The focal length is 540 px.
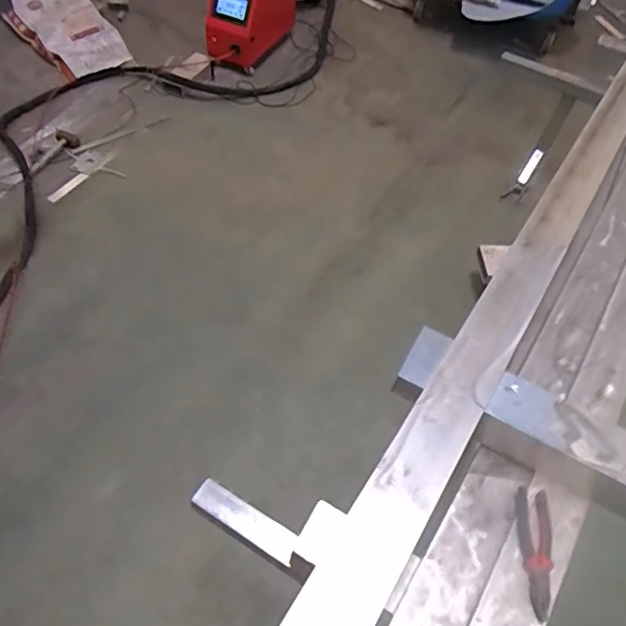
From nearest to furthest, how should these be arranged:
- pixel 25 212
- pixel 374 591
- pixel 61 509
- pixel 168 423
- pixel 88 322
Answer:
pixel 374 591 → pixel 61 509 → pixel 168 423 → pixel 88 322 → pixel 25 212

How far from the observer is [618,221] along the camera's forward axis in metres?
1.418

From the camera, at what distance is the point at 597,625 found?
148.1 cm

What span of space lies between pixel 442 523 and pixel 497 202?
1716 millimetres

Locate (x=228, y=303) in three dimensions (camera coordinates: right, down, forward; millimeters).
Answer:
(-303, -33, 1949)

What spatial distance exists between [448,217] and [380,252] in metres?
0.463

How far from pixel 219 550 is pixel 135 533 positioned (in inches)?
9.02

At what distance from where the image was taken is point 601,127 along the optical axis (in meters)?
1.399

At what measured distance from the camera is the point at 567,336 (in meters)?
1.181

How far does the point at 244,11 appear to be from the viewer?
2537 millimetres

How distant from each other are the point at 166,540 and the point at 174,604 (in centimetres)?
15.9

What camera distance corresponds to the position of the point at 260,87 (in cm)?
269.6

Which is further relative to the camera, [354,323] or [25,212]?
[25,212]

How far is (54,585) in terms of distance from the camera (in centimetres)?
136.8

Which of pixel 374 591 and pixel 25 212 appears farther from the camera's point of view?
pixel 25 212

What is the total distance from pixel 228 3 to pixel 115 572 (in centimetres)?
233.7

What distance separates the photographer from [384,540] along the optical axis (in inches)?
29.97

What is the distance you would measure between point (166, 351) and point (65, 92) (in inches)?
55.95

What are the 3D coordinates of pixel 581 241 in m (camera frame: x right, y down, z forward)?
(0.691, -0.183, 1.396)

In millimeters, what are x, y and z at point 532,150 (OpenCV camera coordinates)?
(949, -705, 2346)

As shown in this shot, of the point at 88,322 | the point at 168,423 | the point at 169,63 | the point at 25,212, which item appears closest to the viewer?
the point at 168,423

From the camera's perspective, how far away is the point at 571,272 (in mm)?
1316

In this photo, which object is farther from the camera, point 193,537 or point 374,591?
point 193,537
